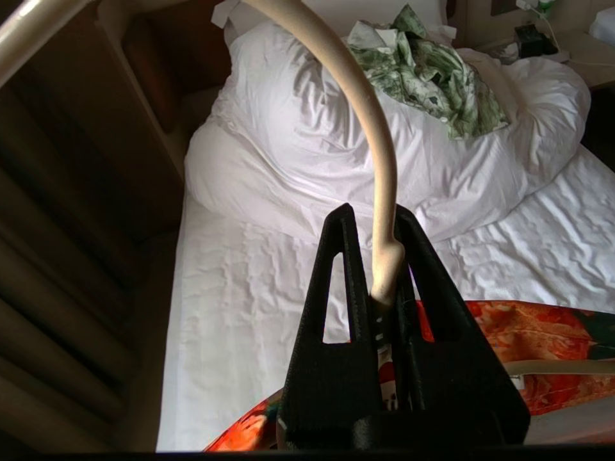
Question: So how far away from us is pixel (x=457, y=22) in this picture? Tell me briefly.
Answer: That's 5.6 ft.

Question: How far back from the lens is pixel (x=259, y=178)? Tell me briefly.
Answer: The depth is 3.6 ft.

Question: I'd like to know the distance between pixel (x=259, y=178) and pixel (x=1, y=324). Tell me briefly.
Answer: I'd say 3.1 ft.

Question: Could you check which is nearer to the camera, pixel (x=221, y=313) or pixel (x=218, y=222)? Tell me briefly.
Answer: Pretty sure it's pixel (x=221, y=313).

